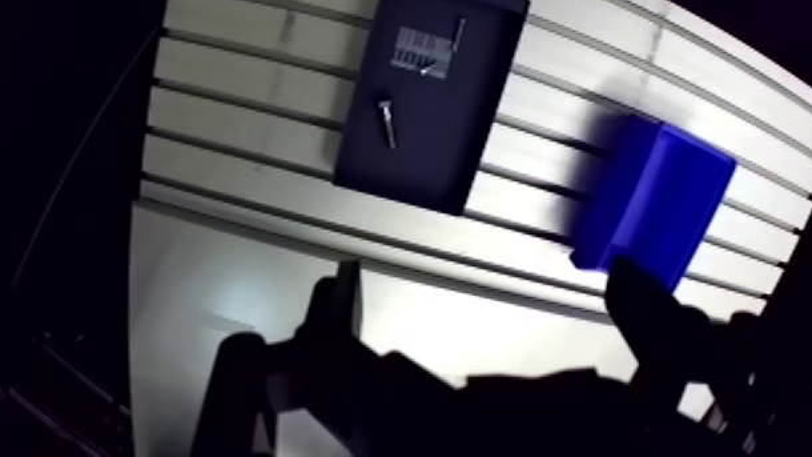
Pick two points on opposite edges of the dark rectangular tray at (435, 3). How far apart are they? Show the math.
Physical size ≈ 12.6 cm
Edges: (361, 70), (495, 108)
Size in the image = √((495 - 361)² + (108 - 70)²) = 139 px
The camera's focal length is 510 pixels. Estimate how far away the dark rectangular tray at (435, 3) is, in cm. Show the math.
Distance from the camera = focal length · physical size / size in the image = 510 · 12.6 / 139 = 46.2 cm
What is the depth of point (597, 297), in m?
0.548
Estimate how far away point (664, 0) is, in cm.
42.4
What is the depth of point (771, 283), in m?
0.549
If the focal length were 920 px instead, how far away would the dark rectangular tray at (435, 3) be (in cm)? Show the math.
Distance from the camera = focal length · physical size / size in the image = 920 · 12.6 / 139 = 83.4 cm
